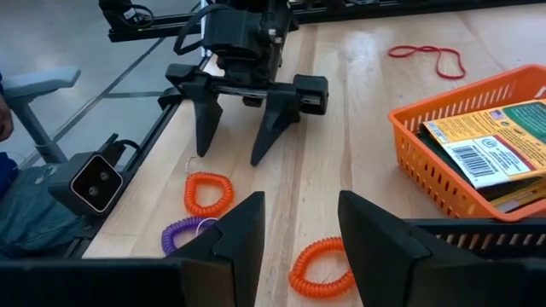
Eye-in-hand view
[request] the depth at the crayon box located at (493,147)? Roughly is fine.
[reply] Close to 204 mm.
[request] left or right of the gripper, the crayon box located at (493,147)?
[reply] From what I can see, right.
